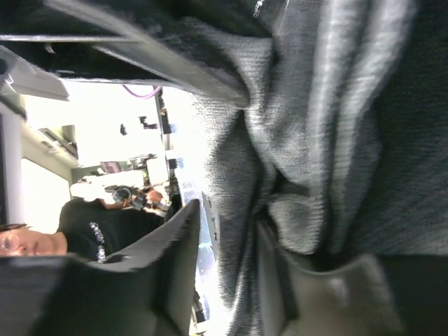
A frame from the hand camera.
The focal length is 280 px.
State the lateral offset of the cloth at (334, 148) with respect to the gripper tips.
Options: 3.3 cm to the left | 3.3 cm to the right
3.3 cm to the right

